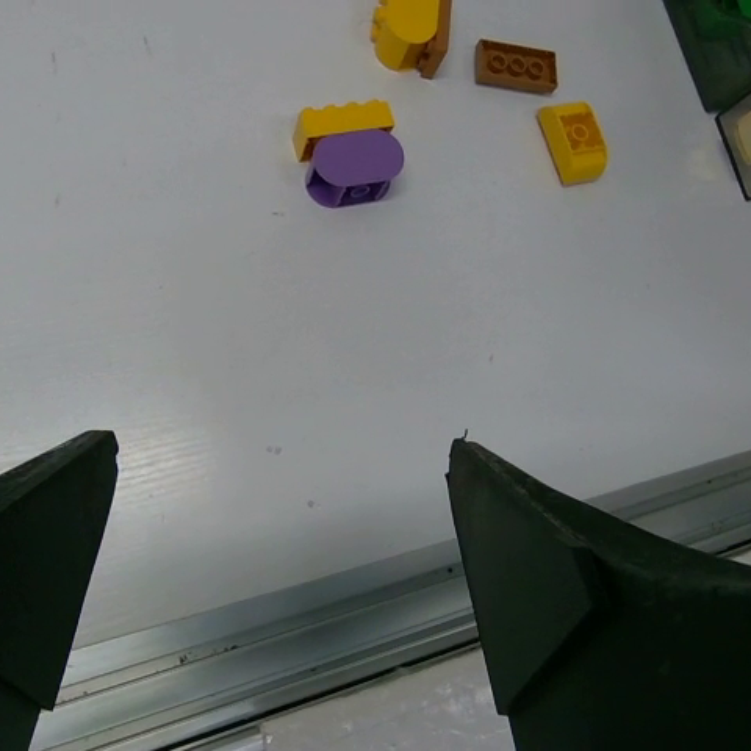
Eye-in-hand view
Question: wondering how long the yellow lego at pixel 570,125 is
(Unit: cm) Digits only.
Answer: 5.9

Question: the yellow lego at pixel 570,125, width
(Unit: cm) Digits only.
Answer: 4.0

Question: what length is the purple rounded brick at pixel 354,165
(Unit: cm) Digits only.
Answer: 6.5

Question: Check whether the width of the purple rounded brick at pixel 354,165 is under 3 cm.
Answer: No

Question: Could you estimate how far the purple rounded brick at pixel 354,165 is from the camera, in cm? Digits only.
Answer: 40.1

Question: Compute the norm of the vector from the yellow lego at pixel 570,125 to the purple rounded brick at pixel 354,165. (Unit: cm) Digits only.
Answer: 18.6

